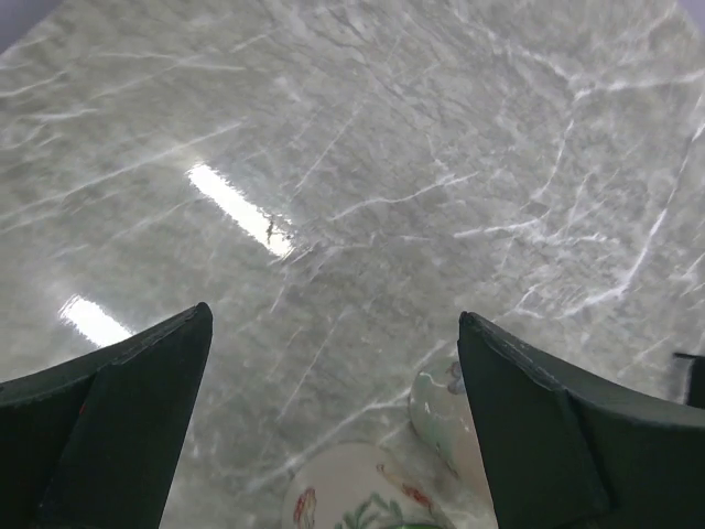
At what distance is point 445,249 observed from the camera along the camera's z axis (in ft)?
1.142

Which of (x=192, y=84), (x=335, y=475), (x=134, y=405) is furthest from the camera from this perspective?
(x=192, y=84)

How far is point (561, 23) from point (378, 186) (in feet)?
0.767

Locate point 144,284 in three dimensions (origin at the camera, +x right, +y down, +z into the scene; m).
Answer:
(-0.139, 0.012, 0.289)

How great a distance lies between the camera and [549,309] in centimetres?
37.3

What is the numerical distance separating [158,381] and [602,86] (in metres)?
0.444

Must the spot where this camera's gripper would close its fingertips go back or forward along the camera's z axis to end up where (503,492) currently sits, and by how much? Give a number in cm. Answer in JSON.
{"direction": "back", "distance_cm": 4.4}

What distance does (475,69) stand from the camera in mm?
358

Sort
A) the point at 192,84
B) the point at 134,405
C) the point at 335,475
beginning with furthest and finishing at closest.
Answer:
the point at 192,84 > the point at 335,475 > the point at 134,405

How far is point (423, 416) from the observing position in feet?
1.043

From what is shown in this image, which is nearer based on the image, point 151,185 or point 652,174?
point 151,185

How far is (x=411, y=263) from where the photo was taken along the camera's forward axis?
34.0 cm

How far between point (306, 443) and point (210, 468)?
68mm

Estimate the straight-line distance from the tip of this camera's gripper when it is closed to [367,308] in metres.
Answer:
0.182

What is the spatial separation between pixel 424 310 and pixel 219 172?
0.186 meters

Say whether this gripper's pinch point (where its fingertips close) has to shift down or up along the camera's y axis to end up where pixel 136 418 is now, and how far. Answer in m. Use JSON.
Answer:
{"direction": "down", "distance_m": 0.017}

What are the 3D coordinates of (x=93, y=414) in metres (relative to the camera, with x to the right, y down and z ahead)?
(-0.050, 0.029, 0.083)

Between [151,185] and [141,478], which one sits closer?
[141,478]

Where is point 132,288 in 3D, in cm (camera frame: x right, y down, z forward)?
(-14.6, 1.4, 28.8)

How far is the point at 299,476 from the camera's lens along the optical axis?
307mm

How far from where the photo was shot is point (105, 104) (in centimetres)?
28.5

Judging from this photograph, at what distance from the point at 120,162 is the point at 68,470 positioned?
0.258 metres

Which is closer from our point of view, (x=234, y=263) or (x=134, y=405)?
(x=134, y=405)

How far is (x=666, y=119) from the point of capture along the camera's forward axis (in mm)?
413

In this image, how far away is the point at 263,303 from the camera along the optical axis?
0.310 m

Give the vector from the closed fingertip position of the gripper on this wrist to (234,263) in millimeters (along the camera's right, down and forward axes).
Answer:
(-77, -20, 156)

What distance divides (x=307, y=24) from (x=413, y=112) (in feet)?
0.340
